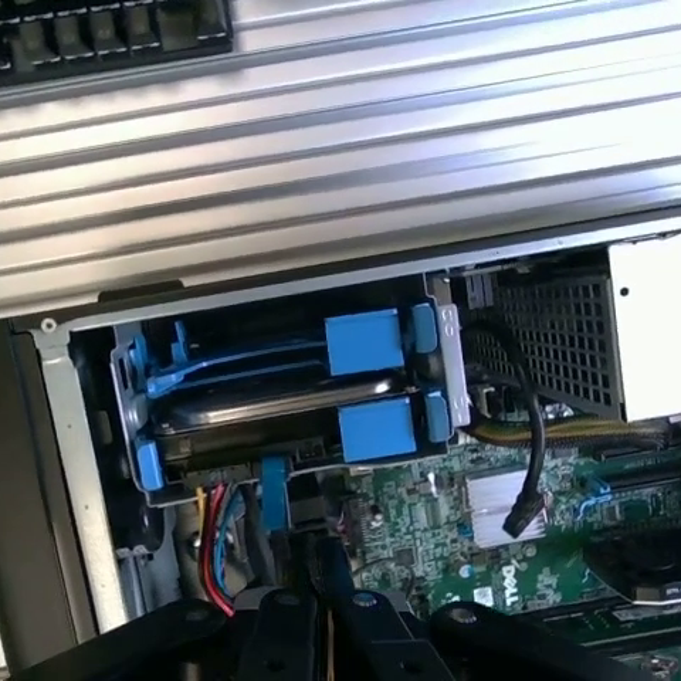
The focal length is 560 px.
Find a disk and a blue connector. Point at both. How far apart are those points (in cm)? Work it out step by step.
Disk: pixel (270, 406), depth ~ 20.7 cm
Blue connector: pixel (273, 495), depth ~ 19.5 cm
Offset across the image ~ 3.0 cm
Depth offset = 20.7 - 19.5 = 1.2 cm
Distance = sqrt(offset across the image**2 + depth offset**2) = sqrt(3.0**2 + 1.2**2) = 3.2 cm
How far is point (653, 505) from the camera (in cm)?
35.2
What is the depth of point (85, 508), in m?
0.188
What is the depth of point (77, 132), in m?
0.342
